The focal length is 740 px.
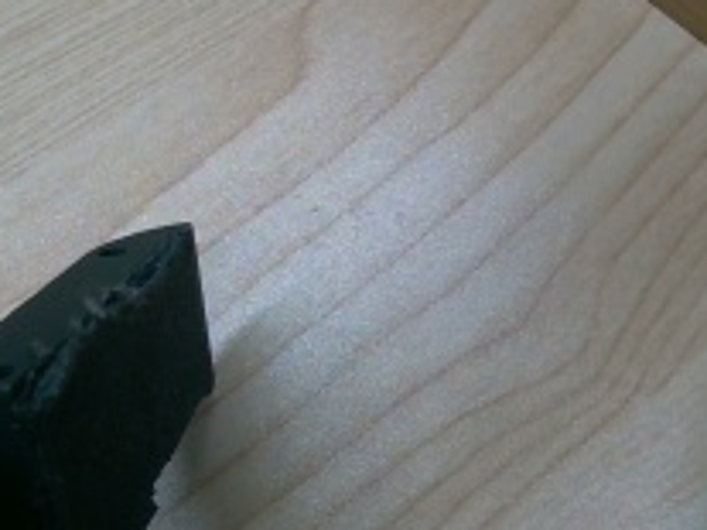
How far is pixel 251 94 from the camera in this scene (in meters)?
0.12

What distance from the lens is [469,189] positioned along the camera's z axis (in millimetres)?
110

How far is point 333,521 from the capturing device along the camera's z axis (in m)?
0.09

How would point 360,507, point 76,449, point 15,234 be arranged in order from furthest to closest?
1. point 15,234
2. point 360,507
3. point 76,449

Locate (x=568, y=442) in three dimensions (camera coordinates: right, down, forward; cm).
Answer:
(2.8, 2.3, 9.3)

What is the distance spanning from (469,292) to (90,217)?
5.7cm

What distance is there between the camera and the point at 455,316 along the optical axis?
0.10 m

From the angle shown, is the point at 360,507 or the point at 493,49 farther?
the point at 493,49

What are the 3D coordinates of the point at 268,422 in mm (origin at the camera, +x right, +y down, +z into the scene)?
(-11, 21, 99)

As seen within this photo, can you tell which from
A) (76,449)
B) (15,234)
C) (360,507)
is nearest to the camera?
(76,449)

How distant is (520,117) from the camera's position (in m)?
0.12

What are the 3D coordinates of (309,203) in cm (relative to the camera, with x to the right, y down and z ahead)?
(-0.6, -0.9, 11.3)

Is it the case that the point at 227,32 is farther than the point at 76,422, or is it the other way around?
the point at 227,32

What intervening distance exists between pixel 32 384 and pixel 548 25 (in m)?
0.10

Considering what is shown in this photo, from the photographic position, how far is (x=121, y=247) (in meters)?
0.09

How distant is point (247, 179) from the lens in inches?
4.57

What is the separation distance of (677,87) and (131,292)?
0.09 m

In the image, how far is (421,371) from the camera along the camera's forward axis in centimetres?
9.9

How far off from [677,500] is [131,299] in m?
0.07

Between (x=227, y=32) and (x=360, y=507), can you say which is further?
(x=227, y=32)

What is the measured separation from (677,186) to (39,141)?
99mm

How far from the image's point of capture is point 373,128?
11.7cm

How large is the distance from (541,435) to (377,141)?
5.1 centimetres
